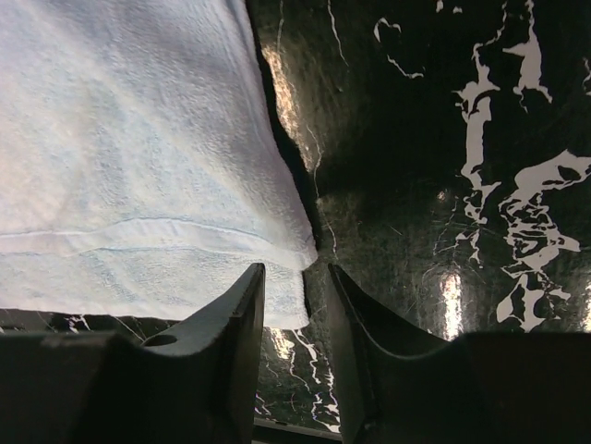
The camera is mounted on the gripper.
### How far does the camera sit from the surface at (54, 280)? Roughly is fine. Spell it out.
twenty-seven centimetres

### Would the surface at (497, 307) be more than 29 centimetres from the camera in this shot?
no

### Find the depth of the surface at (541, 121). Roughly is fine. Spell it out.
twelve centimetres

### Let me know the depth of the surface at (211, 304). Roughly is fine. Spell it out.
ten centimetres

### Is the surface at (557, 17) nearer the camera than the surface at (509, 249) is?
yes

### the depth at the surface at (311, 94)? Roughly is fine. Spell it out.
fourteen centimetres

